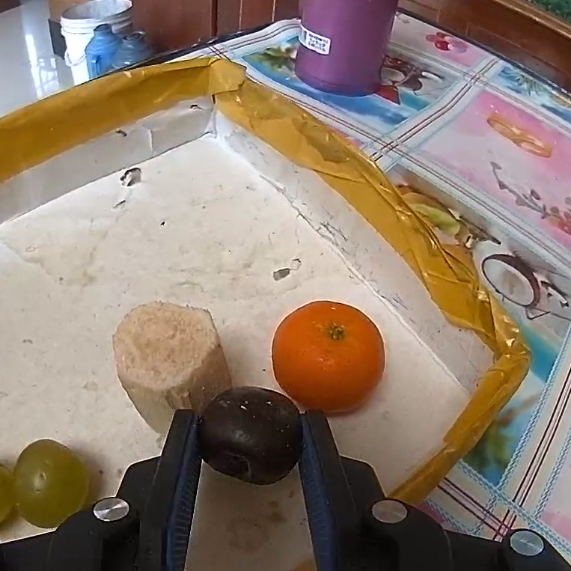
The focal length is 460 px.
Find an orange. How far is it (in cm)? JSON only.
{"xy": [328, 349], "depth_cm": 13.0}
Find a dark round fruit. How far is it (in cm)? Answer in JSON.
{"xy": [248, 434], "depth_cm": 11.0}
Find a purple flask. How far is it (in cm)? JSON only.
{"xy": [349, 2], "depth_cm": 23.6}
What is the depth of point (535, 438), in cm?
14.4
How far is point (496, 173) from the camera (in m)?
0.244
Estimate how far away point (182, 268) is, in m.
0.179
